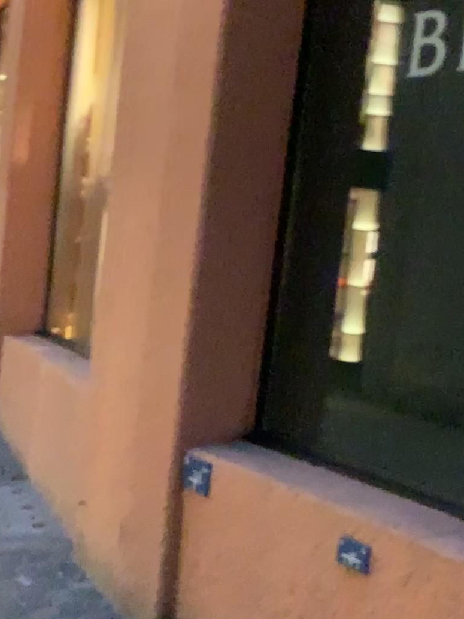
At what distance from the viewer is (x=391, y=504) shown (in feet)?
8.14

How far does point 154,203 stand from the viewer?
3253mm

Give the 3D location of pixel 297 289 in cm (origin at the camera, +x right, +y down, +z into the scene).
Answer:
(22, -7, 315)

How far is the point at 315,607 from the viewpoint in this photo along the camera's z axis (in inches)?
99.6

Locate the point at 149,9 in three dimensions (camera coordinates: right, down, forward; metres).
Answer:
(-0.30, -1.09, 3.50)

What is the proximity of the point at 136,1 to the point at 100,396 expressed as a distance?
1507mm

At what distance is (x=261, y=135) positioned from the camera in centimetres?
314

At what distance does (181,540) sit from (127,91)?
1.67 meters

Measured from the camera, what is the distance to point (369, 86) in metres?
2.93

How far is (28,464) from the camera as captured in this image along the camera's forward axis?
493cm

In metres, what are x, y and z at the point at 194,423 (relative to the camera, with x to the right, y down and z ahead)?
(-0.12, 0.38, 3.12)

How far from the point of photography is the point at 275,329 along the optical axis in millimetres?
3219

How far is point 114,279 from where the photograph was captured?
344cm

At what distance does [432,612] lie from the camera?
219 cm
